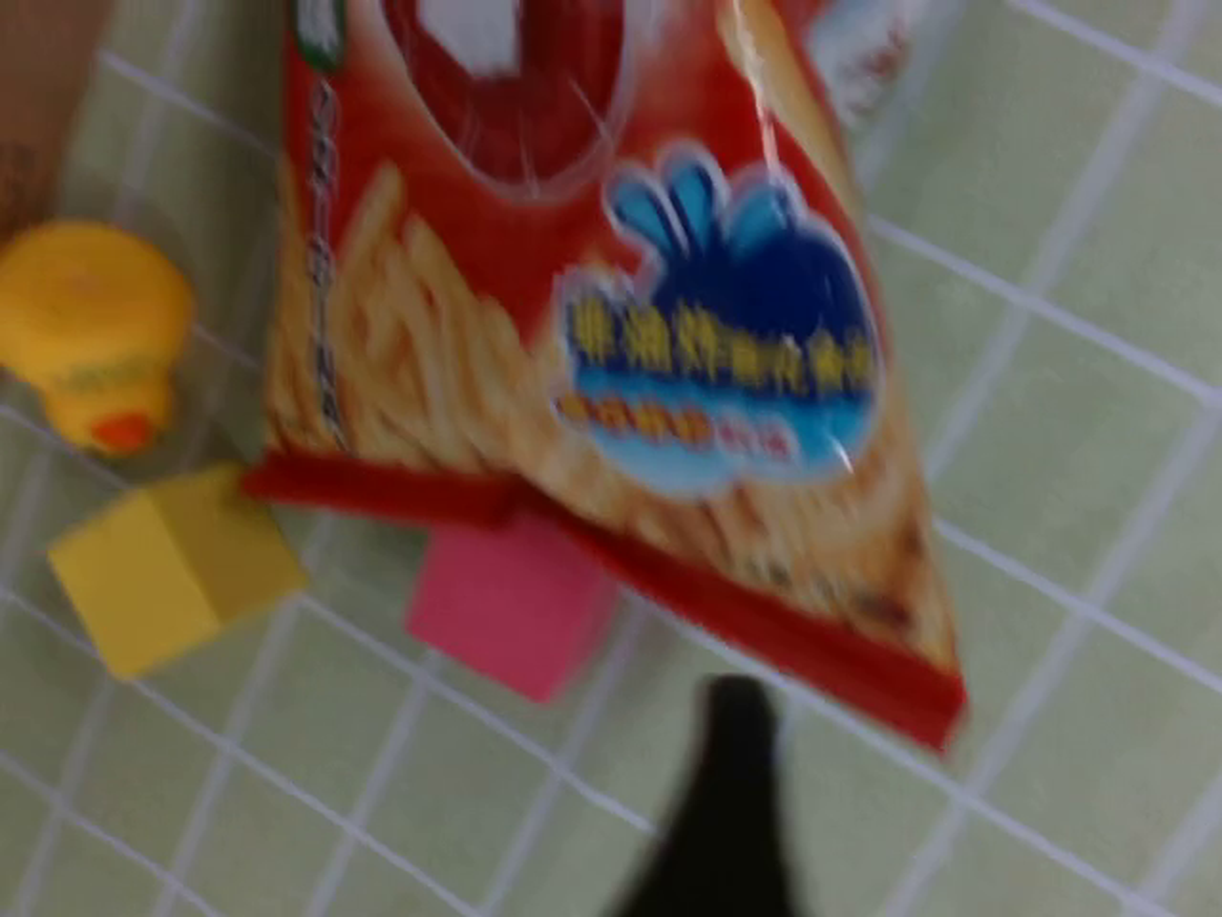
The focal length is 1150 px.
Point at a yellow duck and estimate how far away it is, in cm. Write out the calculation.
Location: (86, 325)
Endpoints: (97, 222), (97, 451)
Size in the image = 451 - 222 = 229 px
Actual size: about 5.3 cm
Distance from the camera = focal length * actual size / size in the image = 1150 * 5.3 / 229 = 26.6 cm
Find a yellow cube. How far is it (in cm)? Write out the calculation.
Location: (170, 568)
Endpoints: (137, 490), (212, 638)
Size in the image = sqrt((212 - 137)^2 + (638 - 490)^2) = 166 px
Actual size: about 3.6 cm
Distance from the camera = focal length * actual size / size in the image = 1150 * 3.6 / 166 = 24.9 cm
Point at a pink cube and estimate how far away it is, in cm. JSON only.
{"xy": [505, 602], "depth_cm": 23.3}
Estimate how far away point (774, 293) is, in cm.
16.3
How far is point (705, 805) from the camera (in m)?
0.086
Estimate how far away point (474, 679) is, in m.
0.279
